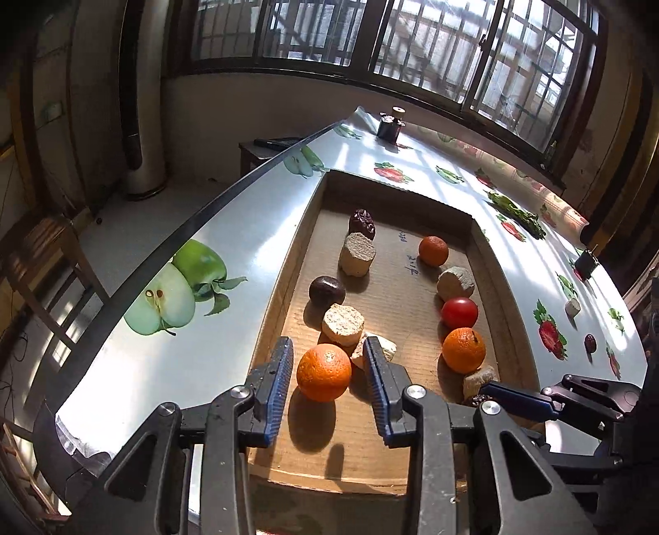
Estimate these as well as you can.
Give the depth of point (194, 92) relative to the camera. I need it in inches.
Around 42.8 inches
Give the depth of point (258, 397) relative to the camera. I need it in inches.
Around 3.1 inches
Give the depth of point (241, 431) relative to the camera. I need it in inches.
Around 2.5 inches
